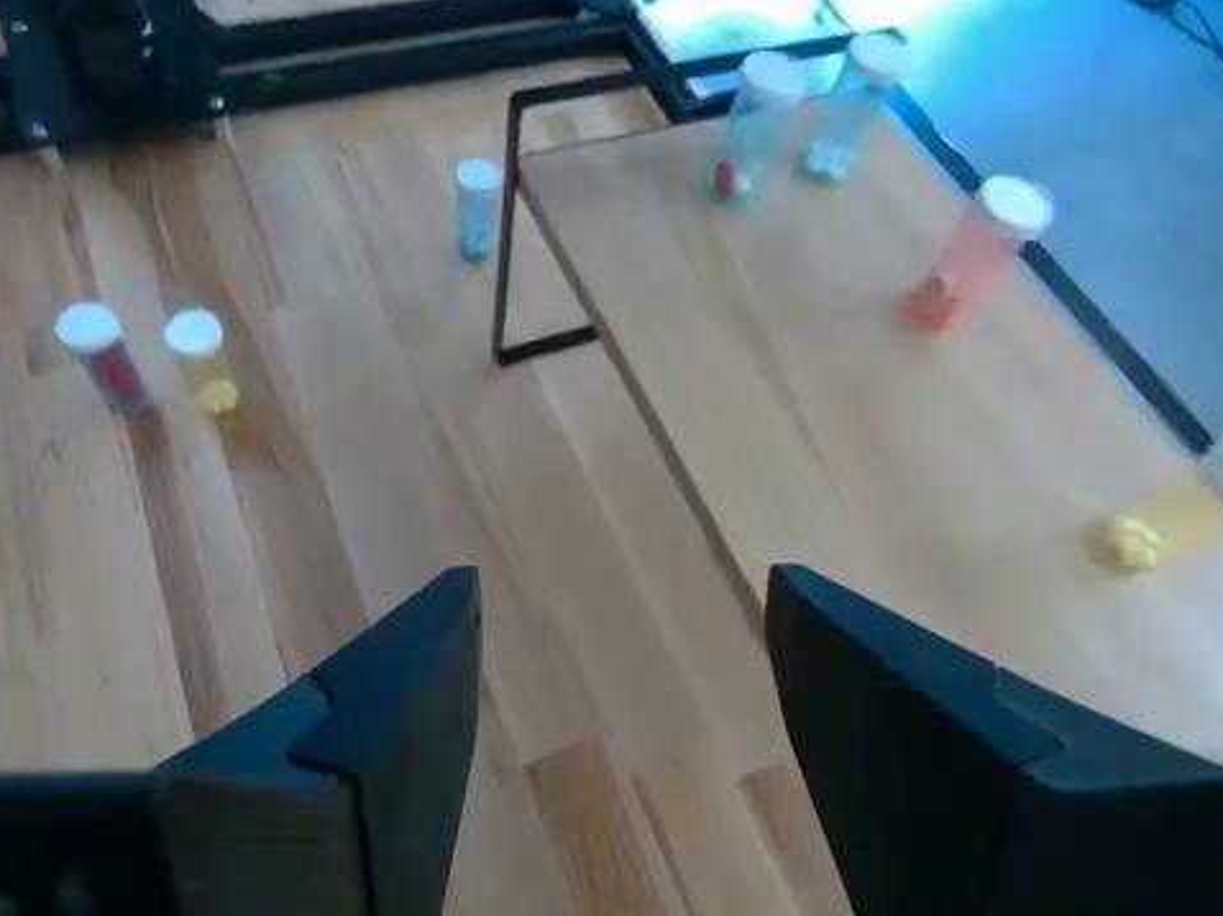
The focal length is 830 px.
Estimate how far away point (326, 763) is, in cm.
5.9
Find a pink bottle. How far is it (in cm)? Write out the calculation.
Pixel: (1006, 221)
Endpoints: (933, 328), (1031, 181)
Apparent size = √((1031 − 933)² + (328 − 181)²) = 177 px
Actual size ≈ 6.6 cm
Distance = focal length × actual size ÷ apparent size = 830 × 6.6 ÷ 177 = 30.9 cm
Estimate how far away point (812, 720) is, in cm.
9.1
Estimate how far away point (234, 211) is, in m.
0.526
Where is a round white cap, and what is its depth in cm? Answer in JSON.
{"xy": [773, 80], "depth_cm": 33.1}
